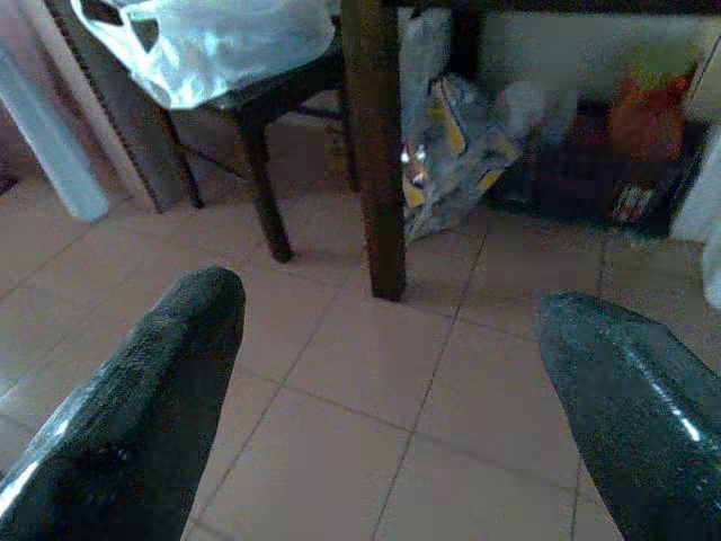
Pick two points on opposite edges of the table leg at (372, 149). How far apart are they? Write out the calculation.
True size ≈ 7.6 cm
Edges: (355, 150), (400, 149)
Apparent size = √((400 − 355)² + (150 − 149)²) = 45 px
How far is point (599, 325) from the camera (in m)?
0.080
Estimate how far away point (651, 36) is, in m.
1.054
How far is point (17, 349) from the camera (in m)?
1.039
